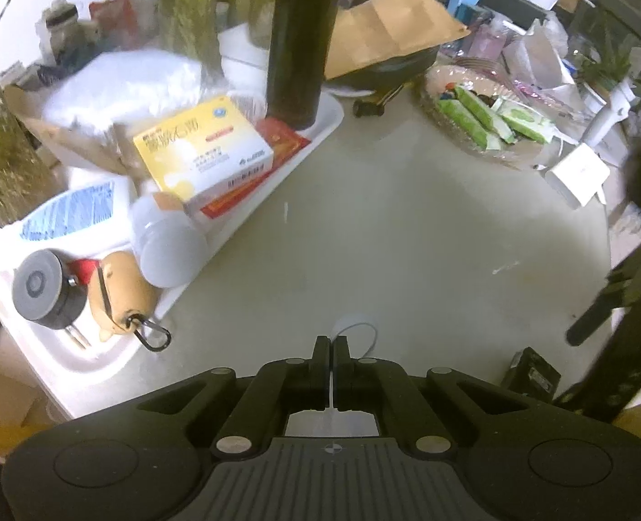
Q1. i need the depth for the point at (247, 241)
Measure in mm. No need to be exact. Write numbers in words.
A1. Three hundred two millimetres

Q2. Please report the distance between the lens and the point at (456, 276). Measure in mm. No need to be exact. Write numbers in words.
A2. Three hundred fifteen millimetres

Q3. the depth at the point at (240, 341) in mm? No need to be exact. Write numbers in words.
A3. Two hundred fifty-five millimetres

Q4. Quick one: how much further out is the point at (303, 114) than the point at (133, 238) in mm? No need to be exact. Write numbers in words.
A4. One hundred forty-five millimetres

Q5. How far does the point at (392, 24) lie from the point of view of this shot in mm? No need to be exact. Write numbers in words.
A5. Three hundred sixty-six millimetres

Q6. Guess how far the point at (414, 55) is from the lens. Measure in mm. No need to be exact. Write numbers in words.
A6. Four hundred eight millimetres

